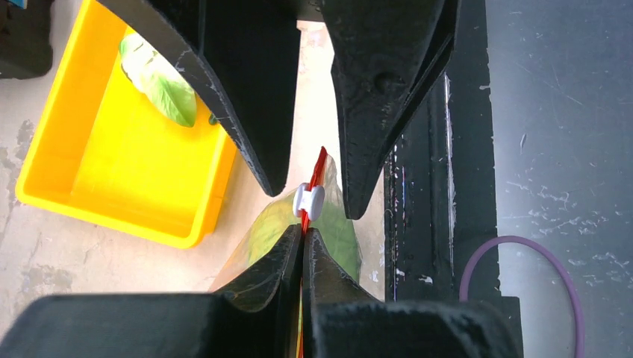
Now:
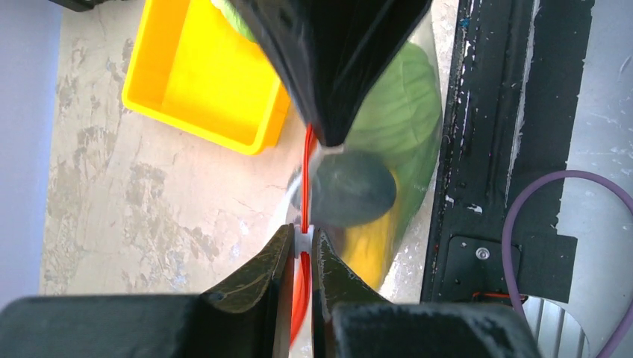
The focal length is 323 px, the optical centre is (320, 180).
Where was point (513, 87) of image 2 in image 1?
[441, 162]
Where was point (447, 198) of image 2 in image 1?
[397, 271]
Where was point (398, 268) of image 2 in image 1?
hidden
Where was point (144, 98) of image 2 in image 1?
[46, 189]
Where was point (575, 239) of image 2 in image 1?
[517, 299]
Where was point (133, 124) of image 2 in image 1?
[30, 219]
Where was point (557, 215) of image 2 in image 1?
[499, 278]
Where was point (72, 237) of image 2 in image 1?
out of view
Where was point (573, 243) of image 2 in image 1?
[517, 303]
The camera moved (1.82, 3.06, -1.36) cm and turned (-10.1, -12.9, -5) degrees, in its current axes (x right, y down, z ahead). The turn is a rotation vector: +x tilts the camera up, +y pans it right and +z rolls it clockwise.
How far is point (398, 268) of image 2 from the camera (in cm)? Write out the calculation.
Match in image 1: hidden, so can't triangulate
Depth ≈ 38.4 cm
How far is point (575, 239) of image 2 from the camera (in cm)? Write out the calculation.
Match in image 1: (517, 299)
Lens distortion: small
Without the rotation = (517, 299) rotated by (10.1, 12.9, 5) degrees = (607, 274)
Parallax in y = 274 - 239 = 35 px
Pixels from centre = 274 - 180 = 94 px
Depth = (focal length * move down - pixels from centre * move ahead) / parallax = (323 * 3.06 - 94 * (-1.36)) / 35 = (988.38 - (-127.84)) / 35 = 1116.22 / 35 = 31.9 cm
